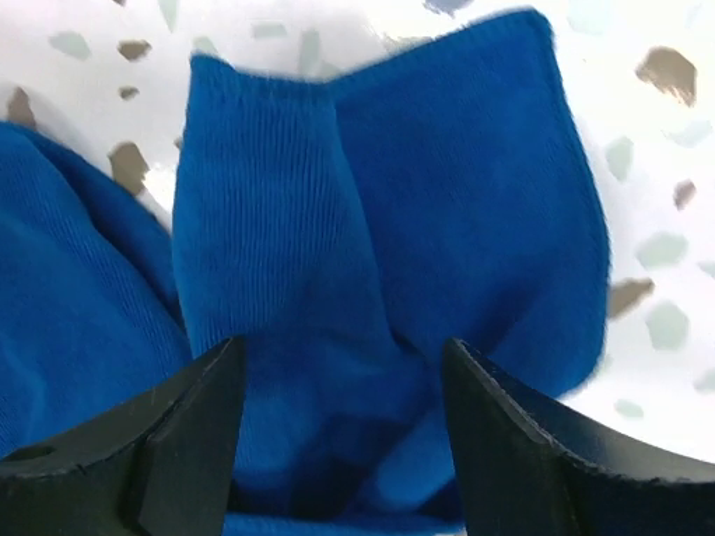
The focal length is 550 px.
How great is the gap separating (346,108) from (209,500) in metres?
0.120

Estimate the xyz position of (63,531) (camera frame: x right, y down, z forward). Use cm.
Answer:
(-3.0, 2.7, 5.4)

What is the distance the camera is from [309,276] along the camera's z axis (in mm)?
149

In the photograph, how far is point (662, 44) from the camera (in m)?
0.165

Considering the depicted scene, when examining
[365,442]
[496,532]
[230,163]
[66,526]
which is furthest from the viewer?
[365,442]

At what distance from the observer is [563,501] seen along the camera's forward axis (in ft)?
0.216

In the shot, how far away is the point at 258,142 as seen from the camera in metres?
0.128

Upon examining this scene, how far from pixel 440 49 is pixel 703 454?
0.581 feet

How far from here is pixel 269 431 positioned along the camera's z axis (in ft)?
0.553

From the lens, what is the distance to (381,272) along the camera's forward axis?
18.4 centimetres

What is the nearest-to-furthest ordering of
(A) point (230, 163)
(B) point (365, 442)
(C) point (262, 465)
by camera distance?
(A) point (230, 163), (C) point (262, 465), (B) point (365, 442)

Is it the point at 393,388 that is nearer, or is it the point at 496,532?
the point at 496,532

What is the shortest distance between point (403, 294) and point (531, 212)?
4.9 cm

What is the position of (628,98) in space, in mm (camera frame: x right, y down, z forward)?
(83, -52, 170)

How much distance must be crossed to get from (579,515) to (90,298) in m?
0.162

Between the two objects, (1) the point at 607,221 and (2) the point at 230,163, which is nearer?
(2) the point at 230,163

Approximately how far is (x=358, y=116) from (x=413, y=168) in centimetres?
2.4

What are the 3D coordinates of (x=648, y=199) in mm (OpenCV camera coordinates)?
(94, -22, 179)

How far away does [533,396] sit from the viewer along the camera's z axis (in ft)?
0.328

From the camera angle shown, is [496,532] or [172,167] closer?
[496,532]

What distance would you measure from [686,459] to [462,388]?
55 millimetres

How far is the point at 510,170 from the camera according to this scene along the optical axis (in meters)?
0.177

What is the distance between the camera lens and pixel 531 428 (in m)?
0.085
